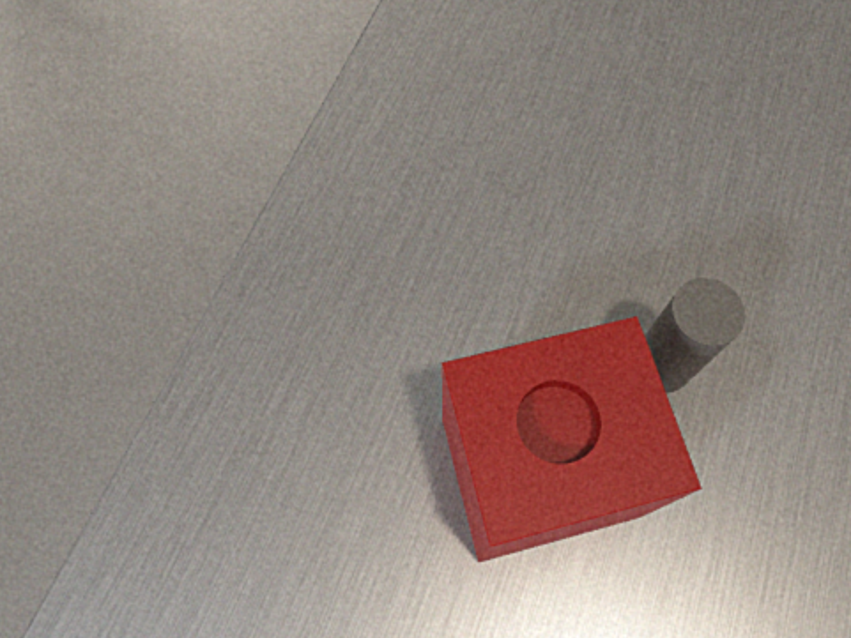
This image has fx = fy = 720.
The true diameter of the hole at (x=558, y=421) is 2.6 cm.
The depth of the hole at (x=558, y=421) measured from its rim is 0.8 cm.
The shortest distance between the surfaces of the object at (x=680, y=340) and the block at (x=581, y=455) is 1.8 cm.
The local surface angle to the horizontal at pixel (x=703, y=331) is 1°.
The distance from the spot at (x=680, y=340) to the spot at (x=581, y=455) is 6.1 cm.
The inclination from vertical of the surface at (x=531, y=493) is 90°.
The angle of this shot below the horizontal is 68°.
